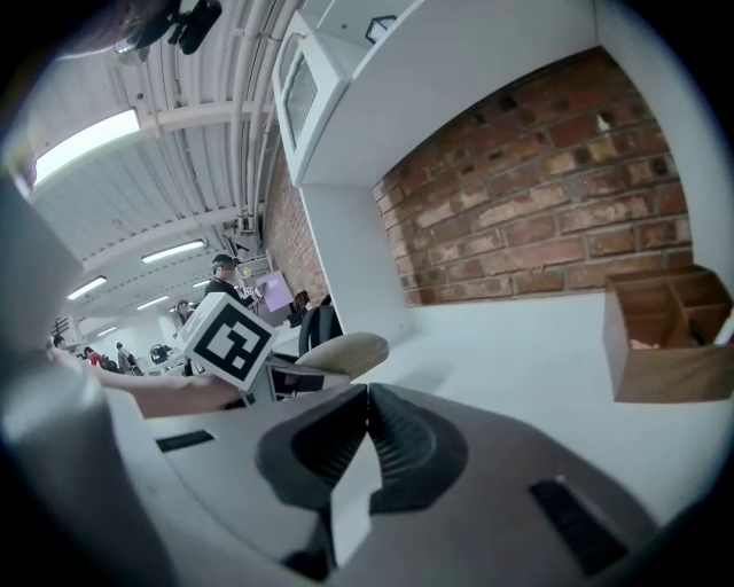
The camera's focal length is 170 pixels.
Query: Which object lies further away from the lens, the surface at <450, 189> or the surface at <415, 399>?
Result: surface at <450, 189>
Query: Which object lies further away from the lens, the surface at <423, 210> or the surface at <406, 255>?
Result: surface at <406, 255>
Query: Which object lies further away from the lens, the surface at <388, 397> or the surface at <458, 339>?
Result: surface at <458, 339>
Query: Guess how far the surface at <356, 380> is from the lens. I need it in inches. Round it.
Result: 15
